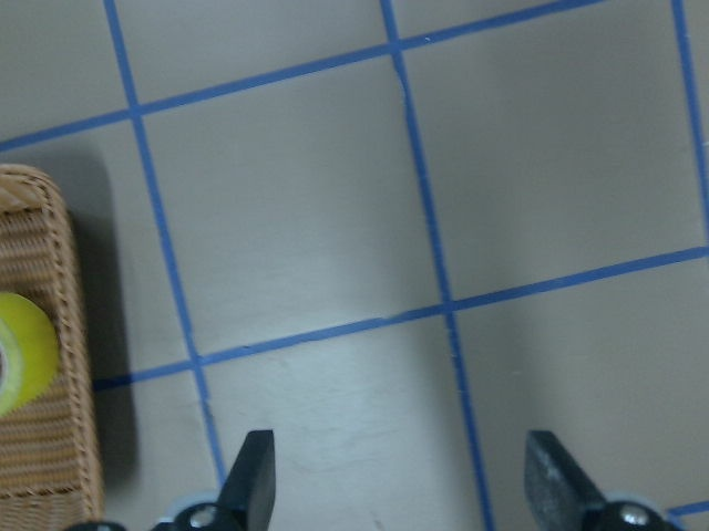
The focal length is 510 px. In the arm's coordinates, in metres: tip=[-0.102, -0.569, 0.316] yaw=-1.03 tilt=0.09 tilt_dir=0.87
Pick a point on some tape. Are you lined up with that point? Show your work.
Tape: at (28, 336)
Going straight down, the gripper lands at: (383, 319)
Gap right in the image: about -0.304 m
Gap up in the image: about -0.004 m
Image right, in the arm's axes = (cos(yaw), sin(yaw)) = (cos(-1.03), sin(-1.03)) = (0.515, -0.857)
Image up, in the arm's axes = (-sin(yaw), cos(yaw)) = (0.857, 0.515)
Move = gap right * image right + gap up * image up = -0.304 * (0.515, -0.857) + (-0.004) * (0.857, 0.515) = (-0.160, 0.258) m
Target = tip + move = (-0.102, -0.569) + (-0.160, 0.258) = (-0.262, -0.311) m
Length of the move = sqrt((-0.160)^2 + 0.258^2) = 0.304 m
Lined up (within 0.02 m)? 0.304 >= 0.02, so no
